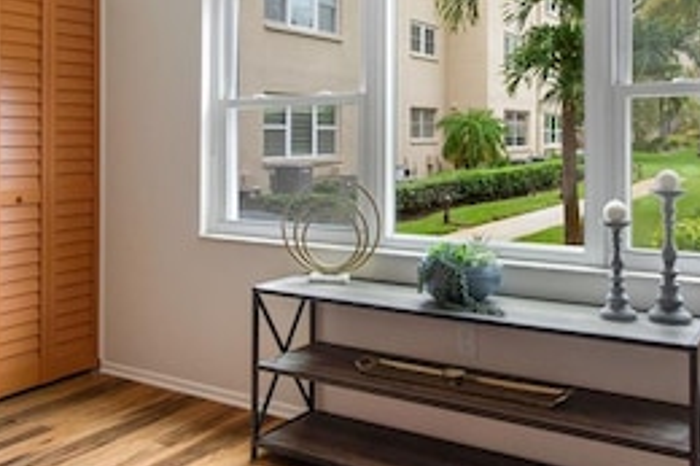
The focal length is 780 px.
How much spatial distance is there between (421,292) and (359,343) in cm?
45

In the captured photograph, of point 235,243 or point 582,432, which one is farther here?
point 235,243

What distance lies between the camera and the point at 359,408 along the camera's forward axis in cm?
331

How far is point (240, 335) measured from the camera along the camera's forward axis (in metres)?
3.66

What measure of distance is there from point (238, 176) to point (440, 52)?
3.95 ft

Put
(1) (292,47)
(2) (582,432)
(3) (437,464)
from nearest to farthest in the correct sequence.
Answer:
1. (2) (582,432)
2. (3) (437,464)
3. (1) (292,47)

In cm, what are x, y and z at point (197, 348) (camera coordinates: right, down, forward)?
(-73, 54, 381)

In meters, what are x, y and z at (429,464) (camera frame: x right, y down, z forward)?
(0.28, 0.81, 2.90)

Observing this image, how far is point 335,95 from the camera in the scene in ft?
11.2

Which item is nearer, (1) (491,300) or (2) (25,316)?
(1) (491,300)

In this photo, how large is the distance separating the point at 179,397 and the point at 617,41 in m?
2.54

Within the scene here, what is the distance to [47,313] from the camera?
3.87 m

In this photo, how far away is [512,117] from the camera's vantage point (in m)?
3.05

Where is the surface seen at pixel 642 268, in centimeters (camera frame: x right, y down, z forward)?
(101, 11, 276)

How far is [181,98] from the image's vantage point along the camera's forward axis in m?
3.76

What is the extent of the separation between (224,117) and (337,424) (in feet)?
5.01

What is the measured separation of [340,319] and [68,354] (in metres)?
1.56

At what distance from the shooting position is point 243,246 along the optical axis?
3604mm

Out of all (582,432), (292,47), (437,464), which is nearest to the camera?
(582,432)

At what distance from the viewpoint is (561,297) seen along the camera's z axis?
287cm

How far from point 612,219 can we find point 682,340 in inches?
17.4

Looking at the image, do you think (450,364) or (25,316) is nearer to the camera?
(450,364)

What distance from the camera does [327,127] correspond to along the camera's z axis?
3513 millimetres
